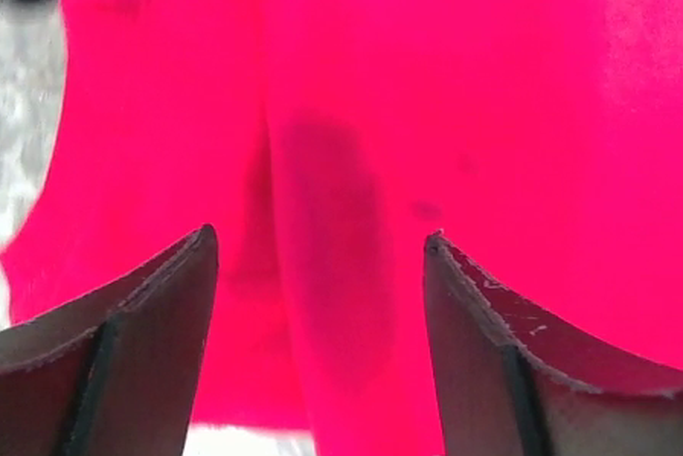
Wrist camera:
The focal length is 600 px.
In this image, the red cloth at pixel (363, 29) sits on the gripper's right.
